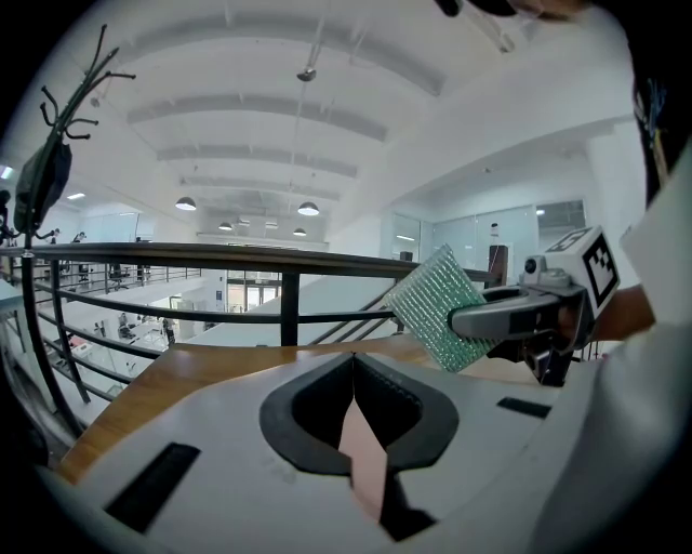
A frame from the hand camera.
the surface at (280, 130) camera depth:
2.59 meters
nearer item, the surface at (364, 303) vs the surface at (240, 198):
the surface at (364, 303)
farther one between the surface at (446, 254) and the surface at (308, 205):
the surface at (308, 205)
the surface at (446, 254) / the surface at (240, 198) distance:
6.46 meters
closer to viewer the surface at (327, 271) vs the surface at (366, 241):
the surface at (327, 271)
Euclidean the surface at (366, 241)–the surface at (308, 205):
1.68 meters
